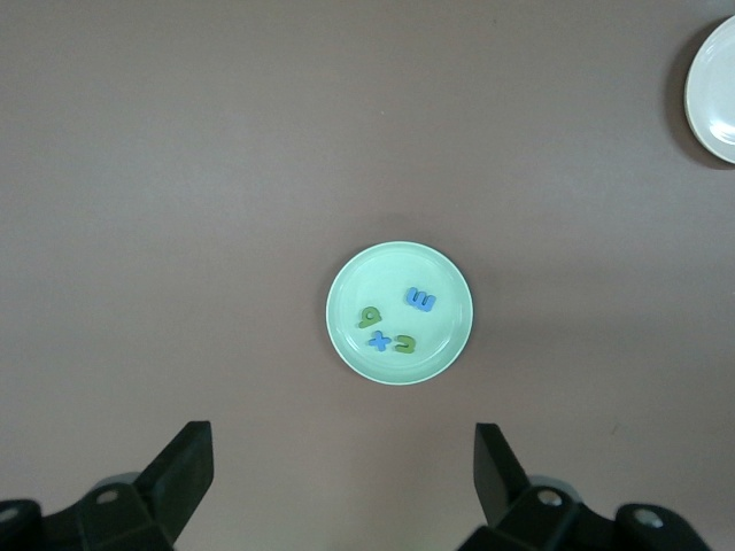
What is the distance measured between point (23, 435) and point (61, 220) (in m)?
0.33

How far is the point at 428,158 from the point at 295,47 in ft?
0.75

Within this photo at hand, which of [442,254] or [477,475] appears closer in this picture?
[477,475]

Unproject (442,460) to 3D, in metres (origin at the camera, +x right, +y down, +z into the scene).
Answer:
(0.107, 0.270, 0.664)

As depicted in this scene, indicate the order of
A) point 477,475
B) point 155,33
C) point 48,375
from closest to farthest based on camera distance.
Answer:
point 477,475 < point 155,33 < point 48,375

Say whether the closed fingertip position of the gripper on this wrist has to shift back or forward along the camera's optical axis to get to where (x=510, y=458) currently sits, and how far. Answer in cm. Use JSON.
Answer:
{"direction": "back", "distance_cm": 4.0}

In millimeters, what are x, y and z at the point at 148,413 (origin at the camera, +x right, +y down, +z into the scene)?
(-328, 197, 652)

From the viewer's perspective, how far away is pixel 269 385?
0.65m

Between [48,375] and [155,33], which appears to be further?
[48,375]

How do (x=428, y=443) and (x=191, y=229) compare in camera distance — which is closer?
(x=191, y=229)

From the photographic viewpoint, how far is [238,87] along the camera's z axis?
1.940 ft

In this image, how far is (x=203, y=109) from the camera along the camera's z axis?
59.5cm

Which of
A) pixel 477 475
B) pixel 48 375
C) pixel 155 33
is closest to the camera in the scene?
pixel 477 475

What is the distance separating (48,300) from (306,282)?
0.37 metres

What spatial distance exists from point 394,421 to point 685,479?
452 mm

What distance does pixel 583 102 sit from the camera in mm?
598

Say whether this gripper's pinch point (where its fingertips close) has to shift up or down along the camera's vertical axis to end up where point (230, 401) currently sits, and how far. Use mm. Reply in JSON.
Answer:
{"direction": "down", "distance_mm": 115}

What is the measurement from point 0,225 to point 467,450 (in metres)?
0.74

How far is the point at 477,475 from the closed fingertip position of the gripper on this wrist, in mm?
49

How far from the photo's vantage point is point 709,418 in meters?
0.66

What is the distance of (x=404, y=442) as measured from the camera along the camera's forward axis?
66.0 centimetres

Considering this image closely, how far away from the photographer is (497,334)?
0.64 m

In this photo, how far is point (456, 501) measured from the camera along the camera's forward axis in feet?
2.21

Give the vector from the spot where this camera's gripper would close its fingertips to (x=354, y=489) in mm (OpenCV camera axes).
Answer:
(-15, 254, 506)

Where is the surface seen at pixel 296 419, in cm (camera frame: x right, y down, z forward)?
(-10.9, 20.5, 65.5)

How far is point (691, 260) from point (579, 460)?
0.34 m

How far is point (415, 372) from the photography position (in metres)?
0.63
